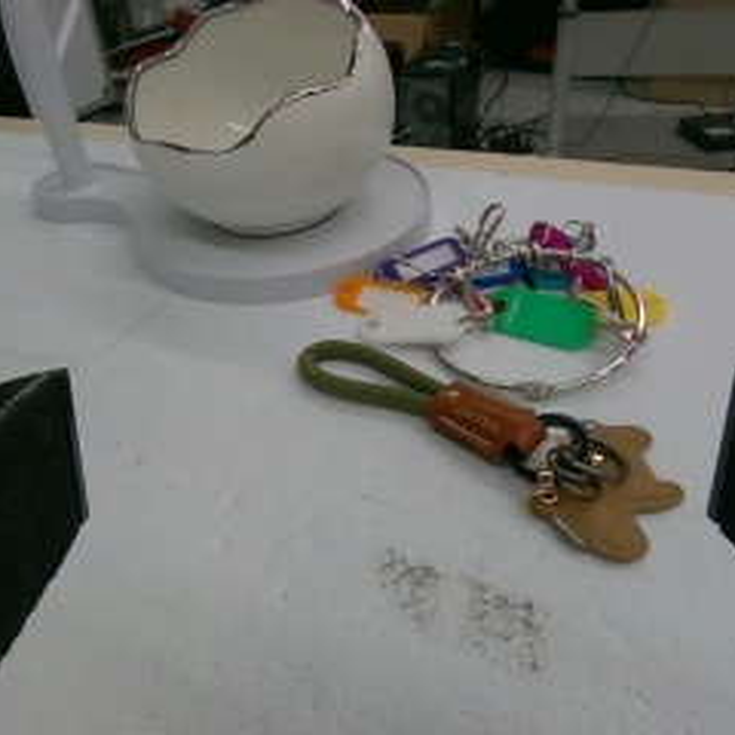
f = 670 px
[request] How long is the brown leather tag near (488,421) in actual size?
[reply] 1.5 inches
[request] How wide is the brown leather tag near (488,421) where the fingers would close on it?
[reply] 0.8 inches
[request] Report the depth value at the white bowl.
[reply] 11.5 inches
